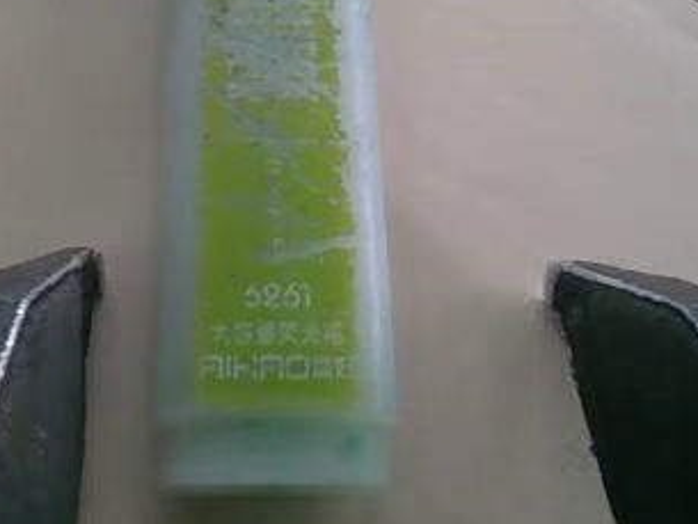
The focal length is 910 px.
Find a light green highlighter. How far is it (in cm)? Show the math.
Pixel: (273, 92)
Edges: (165, 81), (374, 81)
Size in the image = 374 − 165 = 209 px
True size ≈ 2.3 cm
Distance = focal length × true size / size in the image = 910 × 2.3 / 209 = 10.0 cm
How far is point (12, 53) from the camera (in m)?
0.12
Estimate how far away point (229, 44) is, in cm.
10.1
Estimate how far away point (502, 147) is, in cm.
11.4
